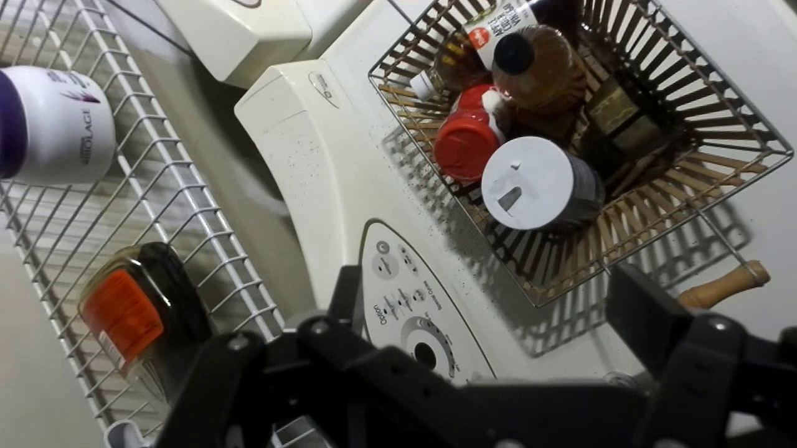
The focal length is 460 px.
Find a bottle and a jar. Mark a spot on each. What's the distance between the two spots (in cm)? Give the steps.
Bottle: at (141, 311), depth ≈ 34.4 cm
Jar: at (63, 128), depth ≈ 37.9 cm
Offset across the image ≈ 16.8 cm
Depth offset = 37.9 − 34.4 = 3.5 cm
Distance = √(offset across the image² + depth offset²) = √(16.8² + 3.5²) = 17.2 cm
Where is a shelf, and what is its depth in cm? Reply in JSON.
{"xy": [206, 214], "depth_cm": 38.6}
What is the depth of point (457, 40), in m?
0.503
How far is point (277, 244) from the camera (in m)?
0.882
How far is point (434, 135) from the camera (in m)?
0.529
